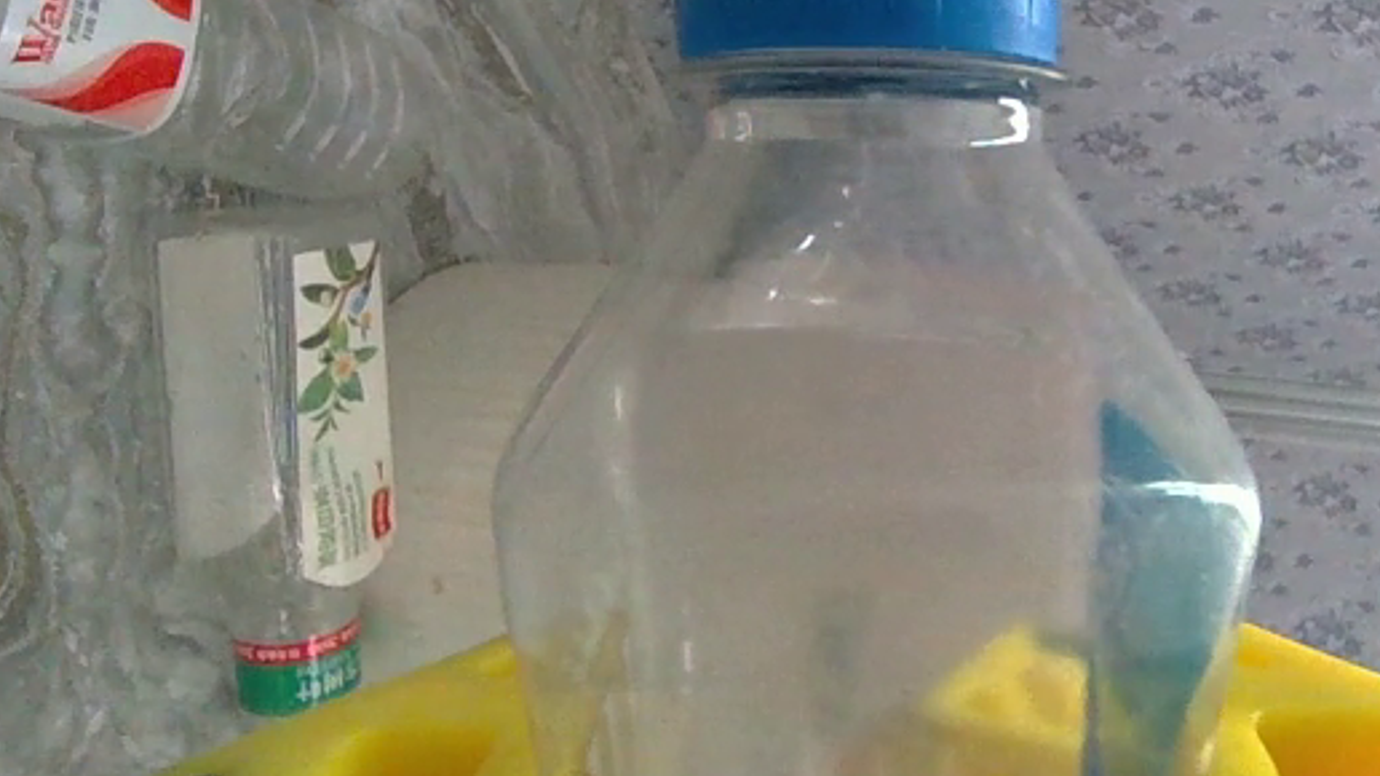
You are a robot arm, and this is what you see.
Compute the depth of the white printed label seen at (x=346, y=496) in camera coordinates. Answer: 35.5 cm
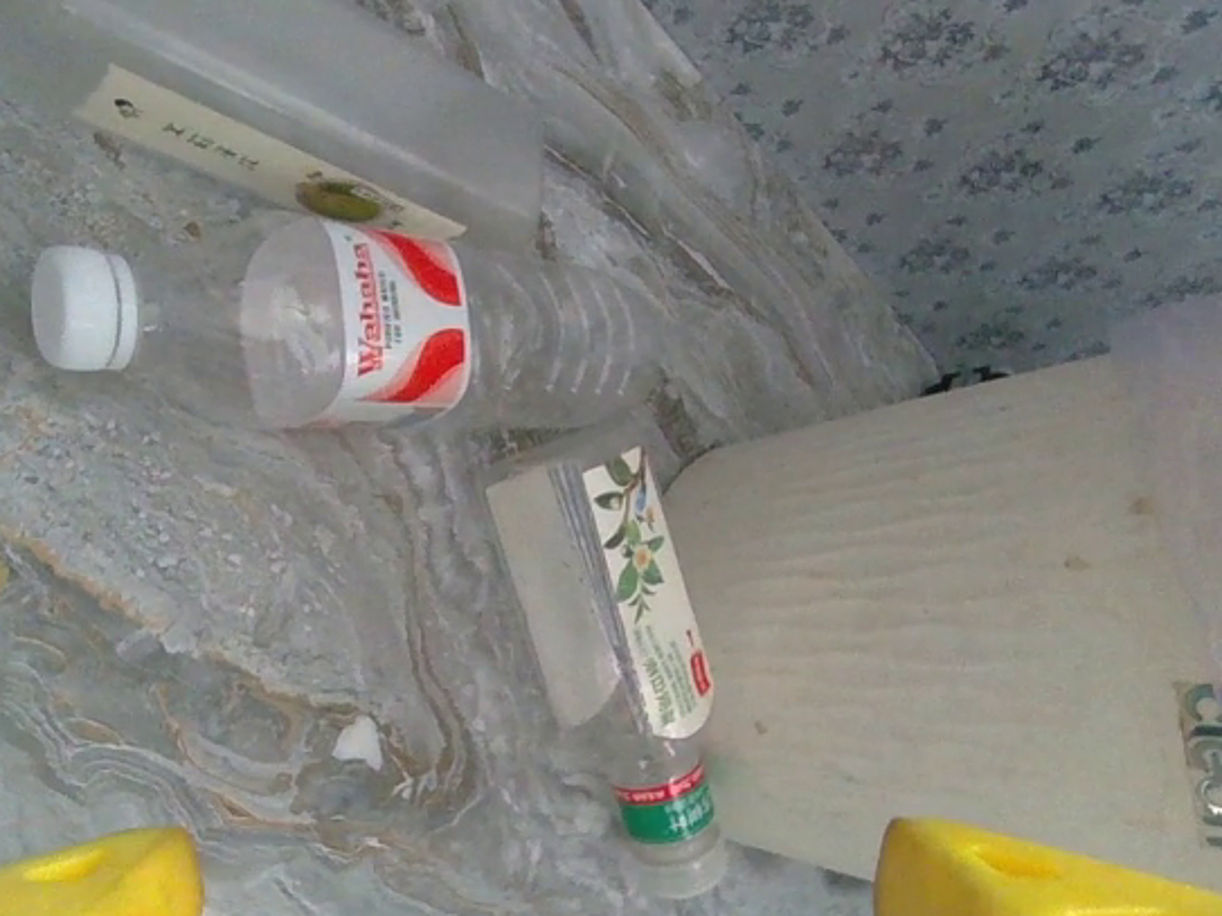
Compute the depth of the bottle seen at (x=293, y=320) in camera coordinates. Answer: 25.5 cm
